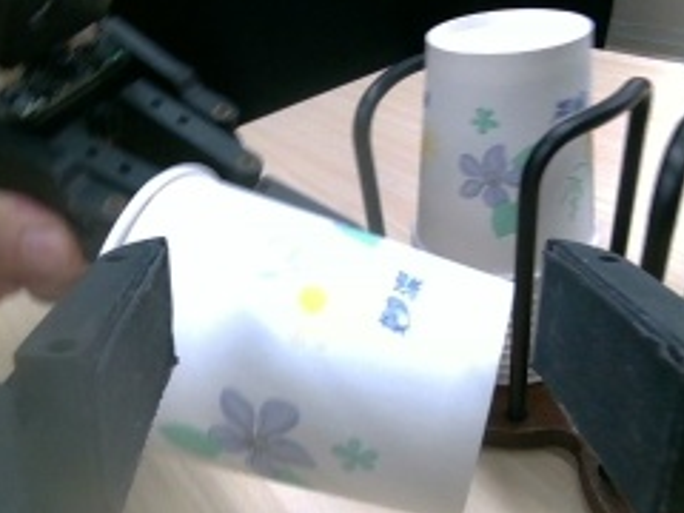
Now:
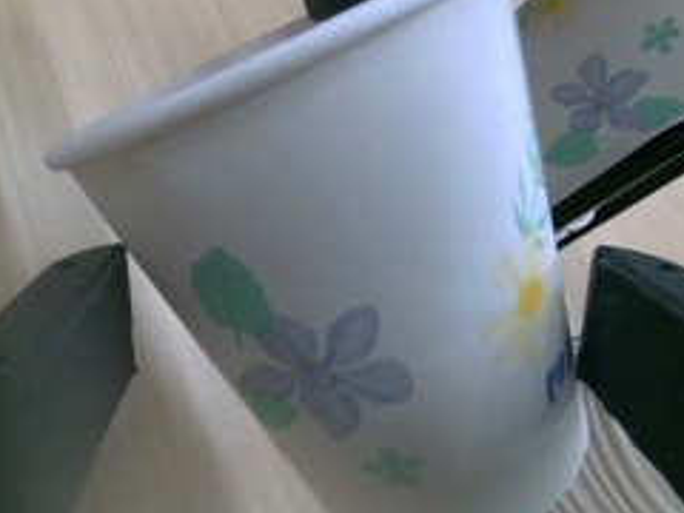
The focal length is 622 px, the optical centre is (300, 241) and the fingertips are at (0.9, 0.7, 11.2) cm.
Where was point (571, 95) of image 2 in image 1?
[473, 188]
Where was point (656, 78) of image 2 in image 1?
[508, 142]
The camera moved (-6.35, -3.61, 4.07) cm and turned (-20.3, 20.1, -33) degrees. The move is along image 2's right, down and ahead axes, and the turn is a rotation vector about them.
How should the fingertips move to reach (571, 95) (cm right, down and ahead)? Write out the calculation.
In image 1: (473, 188)
Lens distortion: small
Corrected for the turn = (473, 188) rotated by (20.3, -20.1, 33) degrees = (330, 15)
Disparity in x = 330 − 571 = -241 px
Pixels from centre = 330 − 300 = 30 px
Depth = (focal length × move right − pixels from centre × move ahead) / disparity = (622 × (-6.35) − 30 × 4.07) / (-241) = (-3949.7 − 122.1) / (-241) = -4071.8 / (-241) = 16.9 cm
Right of the camera = (x − centre x) × depth / focal length = (571 − 300) × 16.9 / 622 = 7.4 cm
Down from the camera = (y − centre y) × depth / focal length = (95 − 241) × 16.9 / 622 = -4.0 cm
Offset = (right, down, depth) − fingertips = (7.4, -4.0, 16.9) − (0.9, 0.7, 11.2) = (6.5, -4.7, 5.7) cm
Between the fingers? no
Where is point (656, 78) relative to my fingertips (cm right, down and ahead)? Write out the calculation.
In image 1: (508, 142)
Lens distortion: small
Corrected for the turn = (508, 142) rotated by (20.3, -20.1, 33) degrees = (385, -3)
Disparity in x = 385 − 656 = -271 px
Pixels from centre = 385 − 300 = 85 px
Depth = (focal length × move right − pixels from centre × move ahead) / disparity = (622 × (-6.35) − 85 × 4.07) / (-271) = (-3949.7 − 345.95) / (-271) = -4295.65 / (-271) = 15.9 cm
Right of the camera = (x − centre x) × depth / focal length = (656 − 300) × 15.9 / 622 = 9.1 cm
Down from the camera = (y − centre y) × depth / focal length = (78 − 241) × 15.9 / 622 = -4.2 cm
Offset = (right, down, depth) − fingertips = (9.1, -4.2, 15.9) − (0.9, 0.7, 11.2) = (8.2, -4.9, 4.7) cm
Between the fingers? no
